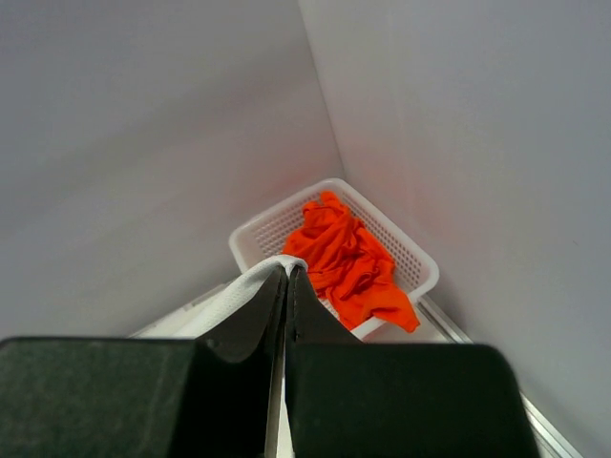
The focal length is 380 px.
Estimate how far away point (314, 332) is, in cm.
8.3
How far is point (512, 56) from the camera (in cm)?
28.5
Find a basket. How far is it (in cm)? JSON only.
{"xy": [258, 239], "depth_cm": 76.7}
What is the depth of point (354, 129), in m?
0.62
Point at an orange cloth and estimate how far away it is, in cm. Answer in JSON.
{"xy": [350, 267], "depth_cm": 69.2}
